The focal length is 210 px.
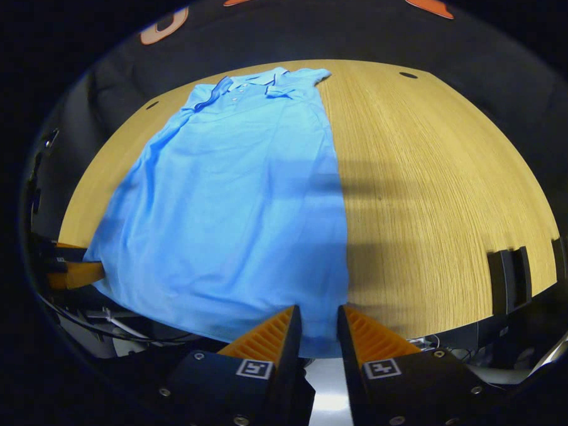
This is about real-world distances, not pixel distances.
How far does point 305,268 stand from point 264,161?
131mm

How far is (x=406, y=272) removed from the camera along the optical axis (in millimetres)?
126

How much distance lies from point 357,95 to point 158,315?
428 mm

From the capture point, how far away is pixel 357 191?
6.66 inches

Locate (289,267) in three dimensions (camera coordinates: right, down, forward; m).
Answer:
(0.004, 0.046, 0.144)

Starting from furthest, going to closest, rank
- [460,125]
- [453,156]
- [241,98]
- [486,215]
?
[241,98]
[460,125]
[453,156]
[486,215]

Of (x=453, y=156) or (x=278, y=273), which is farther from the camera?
(x=453, y=156)

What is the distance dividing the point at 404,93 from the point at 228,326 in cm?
47.4

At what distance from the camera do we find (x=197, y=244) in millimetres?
169

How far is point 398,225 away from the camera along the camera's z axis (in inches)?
5.74

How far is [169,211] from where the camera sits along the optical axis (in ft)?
0.635

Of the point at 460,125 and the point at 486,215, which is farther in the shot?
the point at 460,125

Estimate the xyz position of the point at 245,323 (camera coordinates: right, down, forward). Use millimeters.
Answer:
(-33, 93, 128)

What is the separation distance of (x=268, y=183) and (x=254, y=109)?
0.576 feet

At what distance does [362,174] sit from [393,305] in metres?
0.135

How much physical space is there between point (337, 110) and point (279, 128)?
91 millimetres

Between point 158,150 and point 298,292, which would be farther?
point 158,150

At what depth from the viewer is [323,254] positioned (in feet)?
0.476

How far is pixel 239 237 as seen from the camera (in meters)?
0.164

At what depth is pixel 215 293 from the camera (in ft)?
0.469

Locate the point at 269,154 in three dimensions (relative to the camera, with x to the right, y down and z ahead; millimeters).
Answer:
(-17, -71, 210)

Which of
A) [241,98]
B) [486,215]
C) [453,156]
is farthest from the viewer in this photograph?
[241,98]

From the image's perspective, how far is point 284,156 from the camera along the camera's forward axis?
0.205 m
